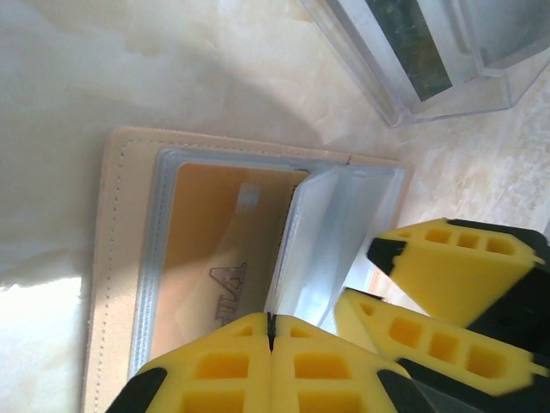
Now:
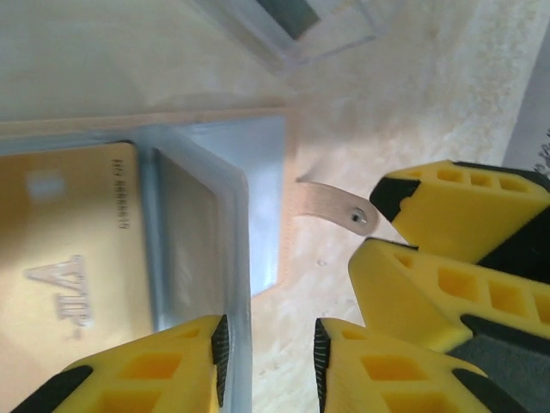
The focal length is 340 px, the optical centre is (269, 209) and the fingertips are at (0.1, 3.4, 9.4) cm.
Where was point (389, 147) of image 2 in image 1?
[463, 196]
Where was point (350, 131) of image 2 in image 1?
[435, 179]
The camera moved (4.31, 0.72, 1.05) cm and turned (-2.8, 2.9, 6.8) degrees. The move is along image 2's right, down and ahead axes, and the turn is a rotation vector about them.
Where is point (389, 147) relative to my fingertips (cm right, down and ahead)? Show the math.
In image 1: (463, 196)
Lens distortion: small
Without the rotation = (463, 196) rotated by (2.8, -2.9, -6.8) degrees = (438, 159)
Shift in x = 438 − 389 = 49 px
Pixels from centre = 438 − 269 = 169 px
Depth = (focal length × move right − pixels from centre × move ahead) ÷ shift = (340 × 4.31 − 169 × 1.05) ÷ 49 = (1465.4 − 177.45) ÷ 49 = 1287.95 ÷ 49 = 26.3 cm
Right of the camera = (x − centre x) × depth ÷ focal length = (389 − 269) × 26.3 ÷ 340 = 9.3 cm
Down from the camera = (y − centre y) × depth ÷ focal length = (147 − 209) × 26.3 ÷ 340 = -4.8 cm
Offset = (right, down, depth) − fingertips = (9.3, -4.8, 26.3) − (0.1, 3.4, 9.4) = (9.2, -8.2, 16.9) cm
If I closed now, would that point be between the fingertips? no
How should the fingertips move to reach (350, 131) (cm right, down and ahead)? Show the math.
In image 1: (435, 179)
Lens distortion: small
Without the rotation = (435, 179) rotated by (2.8, -2.9, -6.8) degrees = (410, 145)
Shift in x = 410 − 350 = 60 px
Pixels from centre = 410 − 269 = 141 px
Depth = (focal length × move right − pixels from centre × move ahead) ÷ shift = (340 × 4.31 − 141 × 1.05) ÷ 60 = (1465.4 − 148.05) ÷ 60 = 1317.35 ÷ 60 = 22.0 cm
Right of the camera = (x − centre x) × depth ÷ focal length = (350 − 269) × 22.0 ÷ 340 = 5.2 cm
Down from the camera = (y − centre y) × depth ÷ focal length = (131 − 209) × 22.0 ÷ 340 = -5.0 cm
Offset = (right, down, depth) − fingertips = (5.2, -5.0, 22.0) − (0.1, 3.4, 9.4) = (5.1, -8.4, 12.6) cm
If I closed now, would that point be between the fingertips? no
